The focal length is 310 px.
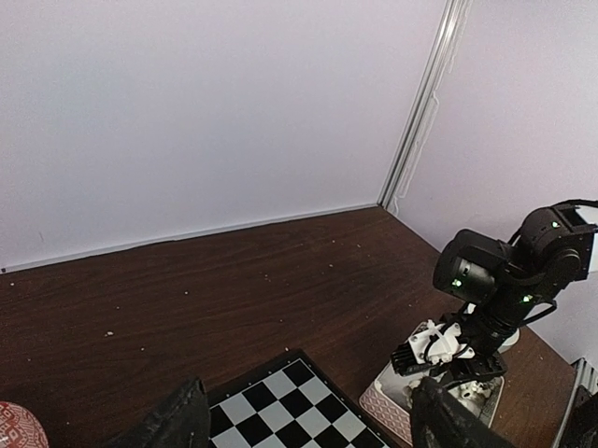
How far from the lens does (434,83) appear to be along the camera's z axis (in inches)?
29.35

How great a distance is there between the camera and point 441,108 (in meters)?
0.754

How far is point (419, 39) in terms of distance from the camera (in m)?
0.663

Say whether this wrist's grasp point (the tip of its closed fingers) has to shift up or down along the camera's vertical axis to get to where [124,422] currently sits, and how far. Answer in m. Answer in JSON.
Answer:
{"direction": "down", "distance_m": 0.161}

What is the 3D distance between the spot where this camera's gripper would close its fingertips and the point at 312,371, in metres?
0.321

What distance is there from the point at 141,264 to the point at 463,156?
0.773 metres

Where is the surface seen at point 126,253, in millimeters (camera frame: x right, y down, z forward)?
(-320, 36, 493)

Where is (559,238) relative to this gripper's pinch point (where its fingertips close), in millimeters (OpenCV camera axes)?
(233, -48, 136)

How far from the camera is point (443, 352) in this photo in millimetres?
316

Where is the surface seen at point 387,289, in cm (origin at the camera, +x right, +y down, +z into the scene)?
(15.4, 10.9, 58.9)

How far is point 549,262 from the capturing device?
0.238 meters

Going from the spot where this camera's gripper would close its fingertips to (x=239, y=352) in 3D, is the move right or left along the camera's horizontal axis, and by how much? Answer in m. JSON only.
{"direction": "left", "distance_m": 0.093}

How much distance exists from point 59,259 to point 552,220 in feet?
2.318

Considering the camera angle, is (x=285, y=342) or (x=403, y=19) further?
(x=403, y=19)

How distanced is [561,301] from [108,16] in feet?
3.389

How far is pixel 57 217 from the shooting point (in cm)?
41.5

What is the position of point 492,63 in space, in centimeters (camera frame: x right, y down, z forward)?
(45.6, -42.0, 60.5)

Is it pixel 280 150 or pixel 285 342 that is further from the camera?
pixel 280 150

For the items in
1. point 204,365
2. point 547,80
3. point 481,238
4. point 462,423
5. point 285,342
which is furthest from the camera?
point 547,80

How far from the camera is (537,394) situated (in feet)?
1.387

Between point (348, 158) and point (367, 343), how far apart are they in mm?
464

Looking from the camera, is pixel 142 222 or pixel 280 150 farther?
pixel 280 150

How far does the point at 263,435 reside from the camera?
29.6cm

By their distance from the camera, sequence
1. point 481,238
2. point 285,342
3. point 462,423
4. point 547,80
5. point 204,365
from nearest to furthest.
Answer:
point 462,423
point 481,238
point 204,365
point 285,342
point 547,80

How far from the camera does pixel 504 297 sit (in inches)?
11.42

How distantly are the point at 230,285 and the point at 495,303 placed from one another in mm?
391

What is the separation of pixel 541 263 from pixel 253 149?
1.692 feet
